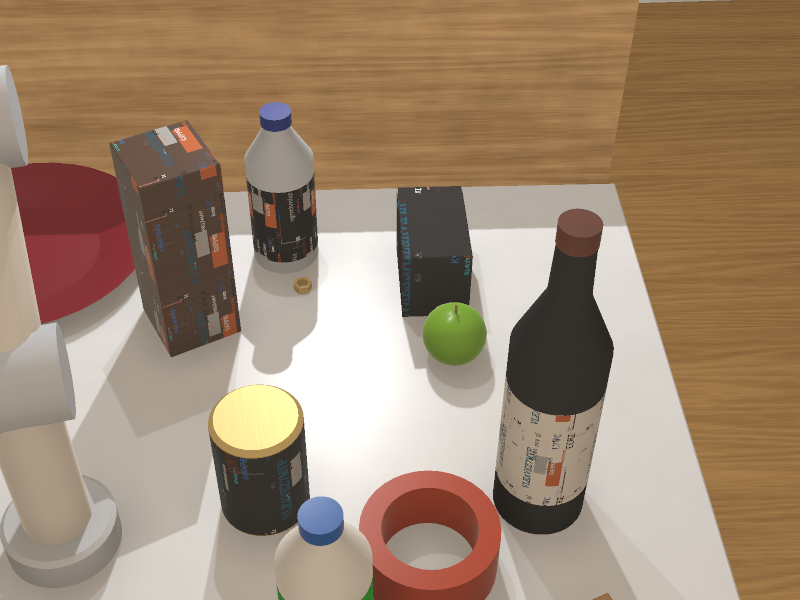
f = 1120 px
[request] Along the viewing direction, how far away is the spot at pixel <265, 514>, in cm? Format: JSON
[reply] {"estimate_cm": 89.2}
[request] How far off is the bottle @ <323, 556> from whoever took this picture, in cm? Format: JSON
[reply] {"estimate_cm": 73.5}
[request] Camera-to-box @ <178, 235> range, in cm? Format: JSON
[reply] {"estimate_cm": 97.3}
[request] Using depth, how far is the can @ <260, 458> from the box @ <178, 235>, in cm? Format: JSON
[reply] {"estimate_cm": 23.5}
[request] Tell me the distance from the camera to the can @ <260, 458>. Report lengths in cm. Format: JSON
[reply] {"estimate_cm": 84.3}
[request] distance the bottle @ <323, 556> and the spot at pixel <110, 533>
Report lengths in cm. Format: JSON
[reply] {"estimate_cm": 23.1}
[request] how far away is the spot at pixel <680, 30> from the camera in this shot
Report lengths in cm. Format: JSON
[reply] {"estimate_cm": 328.8}
